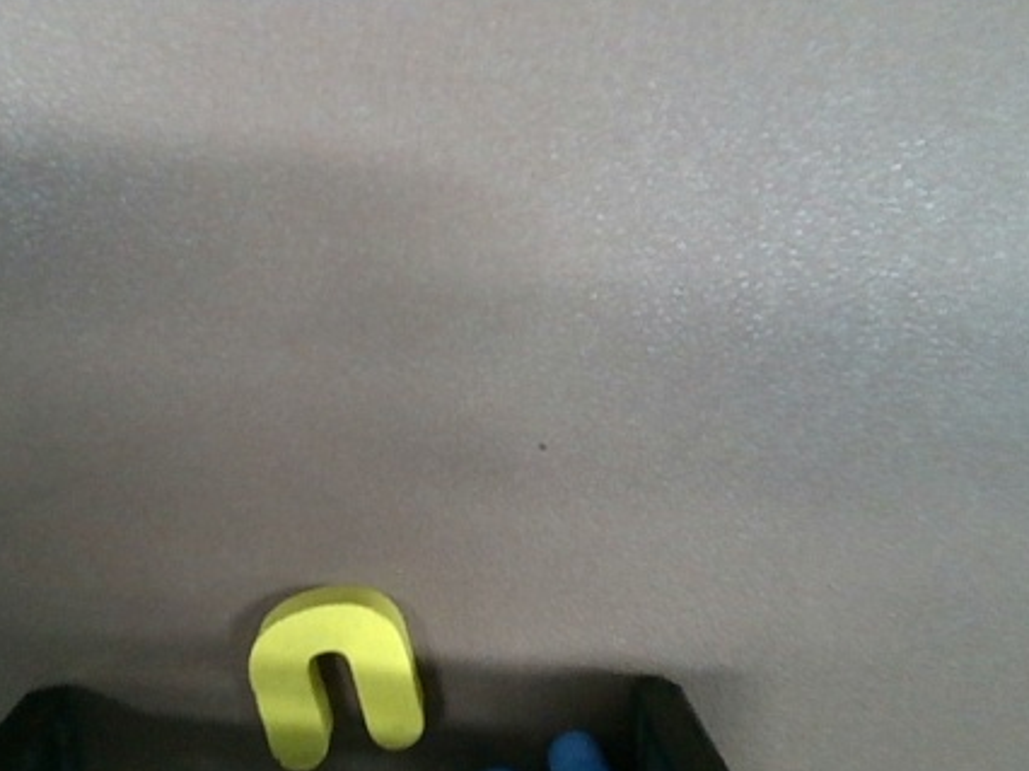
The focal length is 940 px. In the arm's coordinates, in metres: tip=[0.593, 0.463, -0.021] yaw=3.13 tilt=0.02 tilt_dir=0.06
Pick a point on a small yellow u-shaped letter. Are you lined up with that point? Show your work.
Small yellow u-shaped letter: pixel (353, 622)
Where the gripper would land: (359, 699)
Gap right in the picture ≈ 0.002 m
Gap up in the picture ≈ 0.025 m
Picture right, in the arm's axes = (cos(yaw), sin(yaw)) = (cos(3.13), sin(3.13)) = (-1.000, 0.012)
Picture up, in the arm's axes = (-sin(yaw), cos(yaw)) = (-0.012, -1.000)
Move = gap right × picture right + gap up × picture up = 0.002 × (-1.000, 0.012) + 0.025 × (-0.012, -1.000) = (-0.002, -0.025) m
New position = tip + move = (0.593, 0.463) + (-0.002, -0.025) = (0.591, 0.438) m
Distance to move = √((-0.002)² + (-0.025)²) = 0.025 m
Lined up (within 0.02 m)? 0.025 ≥ 0.02, so no
